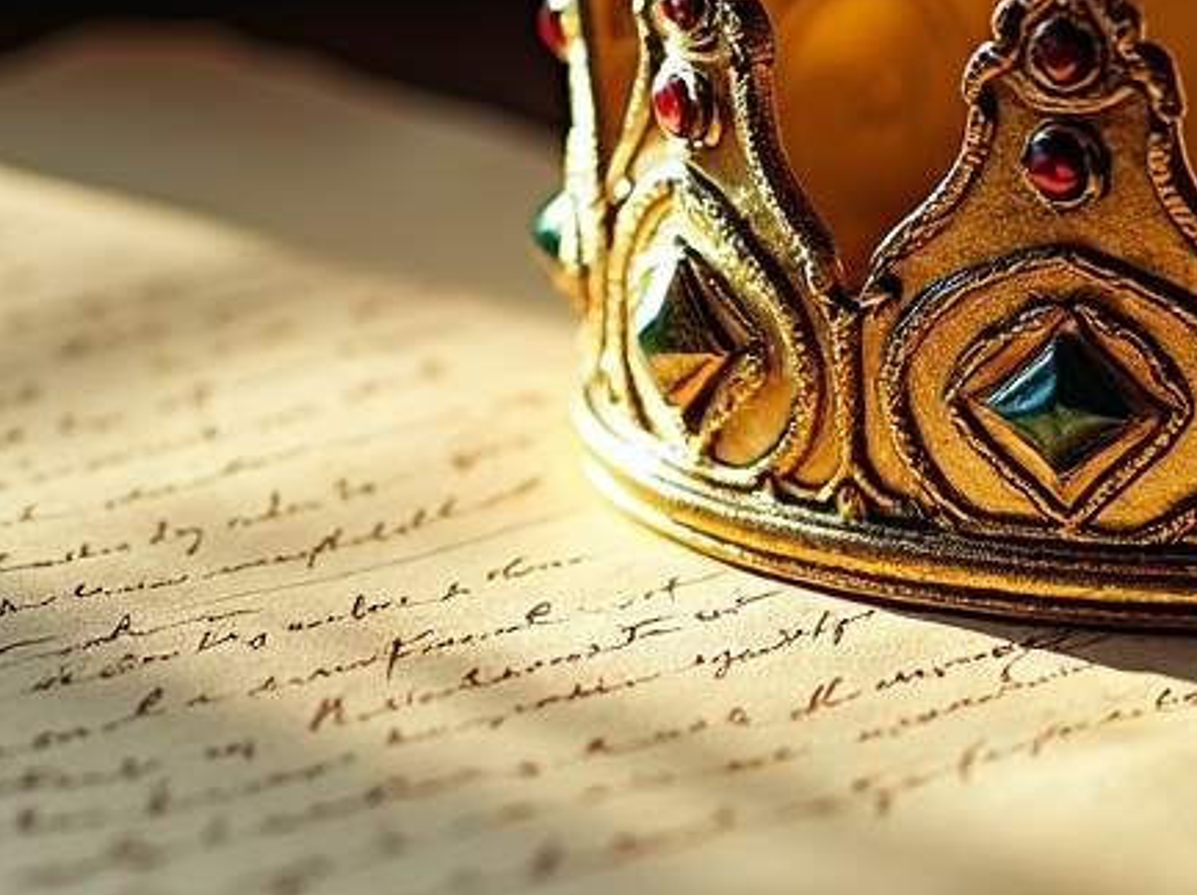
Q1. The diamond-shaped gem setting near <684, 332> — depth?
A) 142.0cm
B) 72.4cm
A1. B

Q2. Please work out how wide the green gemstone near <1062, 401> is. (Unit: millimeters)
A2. 18mm.

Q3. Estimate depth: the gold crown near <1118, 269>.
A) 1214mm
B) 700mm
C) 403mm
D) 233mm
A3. B

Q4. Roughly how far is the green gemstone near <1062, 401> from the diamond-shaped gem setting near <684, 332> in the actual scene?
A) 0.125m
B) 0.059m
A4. B

